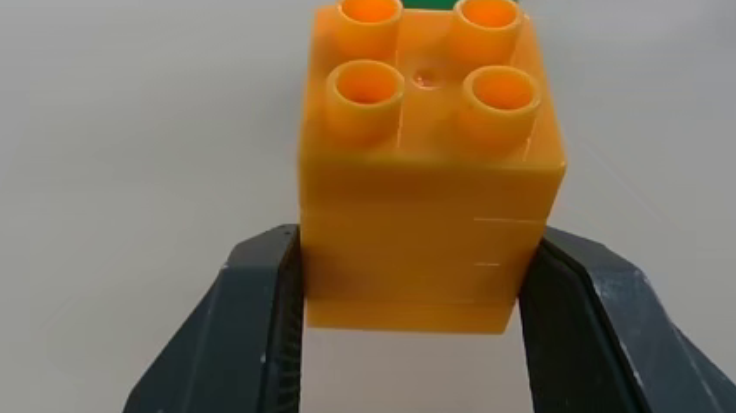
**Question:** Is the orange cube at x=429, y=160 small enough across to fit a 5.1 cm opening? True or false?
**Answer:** True.

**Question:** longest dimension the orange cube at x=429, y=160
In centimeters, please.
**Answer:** About 4.8 cm.

